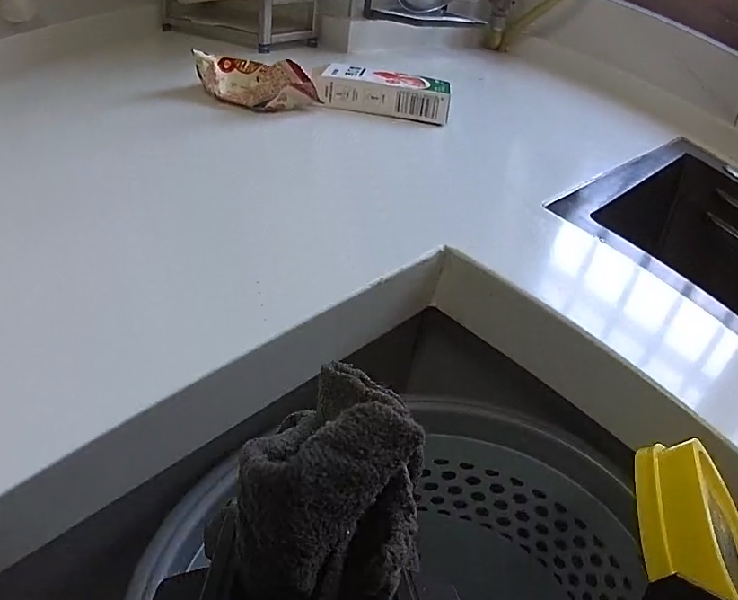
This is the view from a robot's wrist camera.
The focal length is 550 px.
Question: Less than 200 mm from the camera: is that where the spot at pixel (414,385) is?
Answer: No.

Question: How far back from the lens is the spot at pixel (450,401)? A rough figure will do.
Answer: ~268 mm.

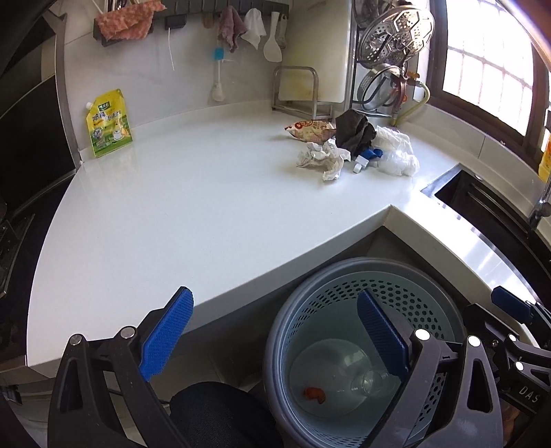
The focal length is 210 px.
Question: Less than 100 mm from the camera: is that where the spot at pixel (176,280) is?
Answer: No.

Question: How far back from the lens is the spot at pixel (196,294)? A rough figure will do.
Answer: ~153 mm.

